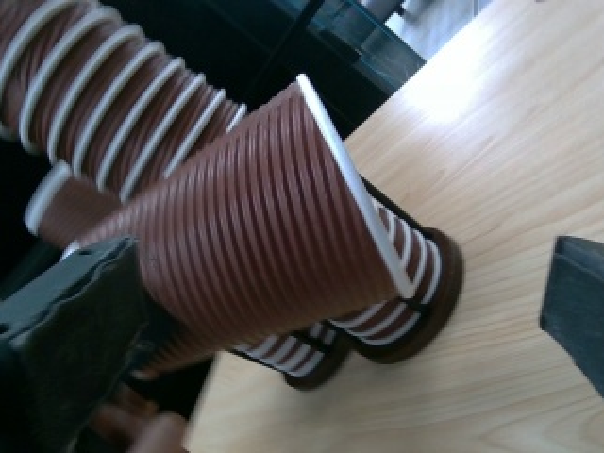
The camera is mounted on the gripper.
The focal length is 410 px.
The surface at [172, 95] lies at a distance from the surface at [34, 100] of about 0.06 m.
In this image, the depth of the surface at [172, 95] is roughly 0.21 m.
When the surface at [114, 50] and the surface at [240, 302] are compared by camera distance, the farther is the surface at [114, 50].
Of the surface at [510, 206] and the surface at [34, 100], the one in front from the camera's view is the surface at [34, 100].
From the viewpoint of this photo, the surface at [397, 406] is 0.25 m away.
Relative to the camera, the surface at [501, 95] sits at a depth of 0.34 m.
